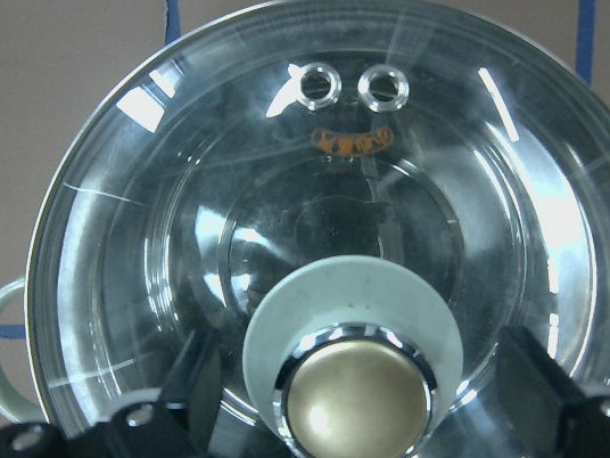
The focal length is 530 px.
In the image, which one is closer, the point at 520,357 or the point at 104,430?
the point at 104,430

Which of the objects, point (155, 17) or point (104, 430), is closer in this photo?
point (104, 430)

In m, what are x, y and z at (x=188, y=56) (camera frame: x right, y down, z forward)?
(-0.040, -0.059, 0.182)

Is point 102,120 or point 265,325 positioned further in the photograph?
point 102,120

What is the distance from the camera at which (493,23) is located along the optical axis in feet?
0.56

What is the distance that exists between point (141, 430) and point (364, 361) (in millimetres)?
58

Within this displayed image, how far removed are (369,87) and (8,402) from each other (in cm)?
19.2

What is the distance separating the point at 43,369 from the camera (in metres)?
0.20

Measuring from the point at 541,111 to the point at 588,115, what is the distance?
0.62 inches

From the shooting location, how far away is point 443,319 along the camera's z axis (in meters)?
0.16

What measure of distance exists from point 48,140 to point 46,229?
0.16 meters

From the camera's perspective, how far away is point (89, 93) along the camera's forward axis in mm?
316

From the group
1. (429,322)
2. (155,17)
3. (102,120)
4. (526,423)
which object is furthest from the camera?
(155,17)

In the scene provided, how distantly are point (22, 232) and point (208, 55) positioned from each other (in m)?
0.22

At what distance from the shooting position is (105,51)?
311 mm

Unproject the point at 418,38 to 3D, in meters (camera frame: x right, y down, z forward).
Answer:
(0.039, -0.065, 0.181)

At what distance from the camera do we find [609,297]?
203 mm

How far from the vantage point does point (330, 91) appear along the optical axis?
194mm

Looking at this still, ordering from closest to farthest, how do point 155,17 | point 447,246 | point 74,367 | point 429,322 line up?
1. point 429,322
2. point 74,367
3. point 447,246
4. point 155,17

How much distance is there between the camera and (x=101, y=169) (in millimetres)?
193

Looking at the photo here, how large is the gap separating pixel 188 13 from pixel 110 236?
158 mm

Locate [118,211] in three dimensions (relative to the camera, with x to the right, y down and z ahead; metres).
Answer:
(-0.072, -0.007, 0.208)

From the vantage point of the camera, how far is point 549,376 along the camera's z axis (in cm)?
11.7
